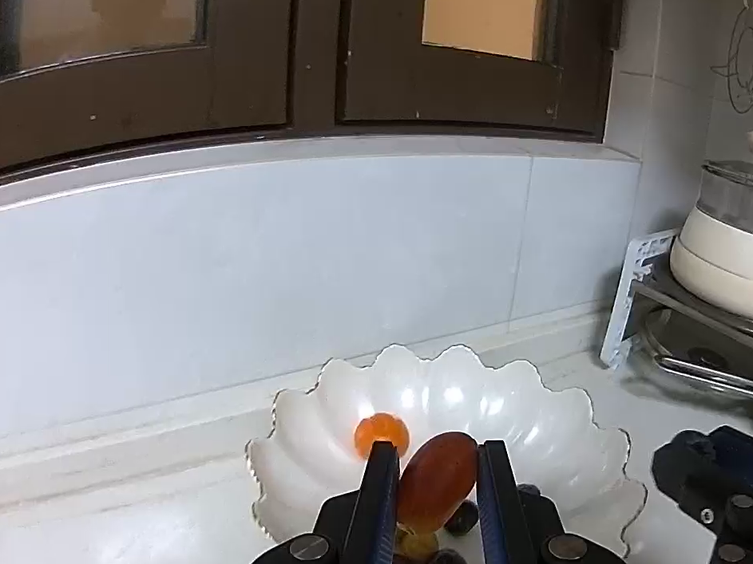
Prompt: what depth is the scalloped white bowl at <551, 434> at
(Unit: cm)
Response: About 41.6 cm

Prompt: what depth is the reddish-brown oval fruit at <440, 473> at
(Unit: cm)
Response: About 11.8 cm

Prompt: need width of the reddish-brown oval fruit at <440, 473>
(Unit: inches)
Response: About 0.6 in

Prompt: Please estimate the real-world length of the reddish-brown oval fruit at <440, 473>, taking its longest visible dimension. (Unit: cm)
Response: About 2.8 cm

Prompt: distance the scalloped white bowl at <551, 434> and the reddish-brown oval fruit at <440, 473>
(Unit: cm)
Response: About 31.9 cm

